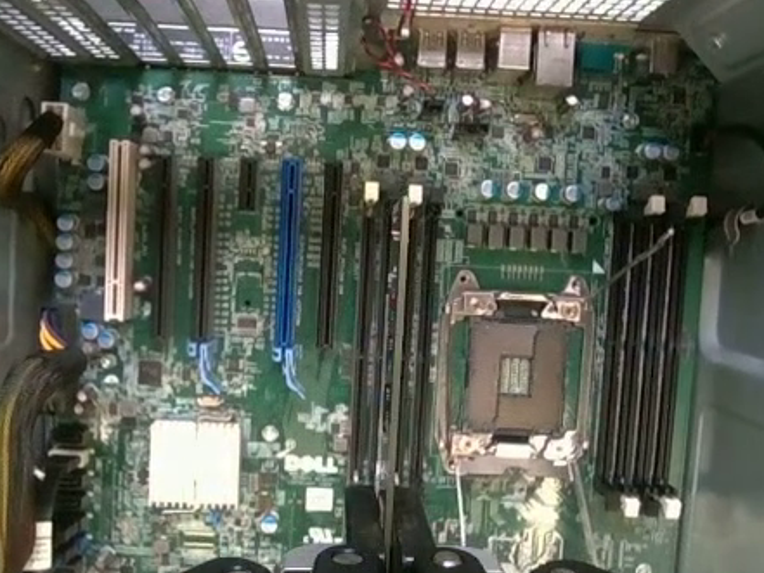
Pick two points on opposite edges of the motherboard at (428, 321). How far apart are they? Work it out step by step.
Physical size ≈ 30.5 cm
Endpoints: (80, 335), (696, 311)
Size in the image = √((696 − 80)² + (335 − 311)²) = 616 px
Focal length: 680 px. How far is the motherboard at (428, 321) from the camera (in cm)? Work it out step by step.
Depth = focal length × physical size / size in the image = 680 × 30.5 / 616 = 33.7 cm
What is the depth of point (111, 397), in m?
0.34
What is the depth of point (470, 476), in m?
0.34
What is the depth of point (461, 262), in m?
0.34
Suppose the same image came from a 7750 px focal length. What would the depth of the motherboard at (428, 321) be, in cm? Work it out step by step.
Depth = focal length × physical size / size in the image = 7750 × 30.5 / 616 = 383.7 cm
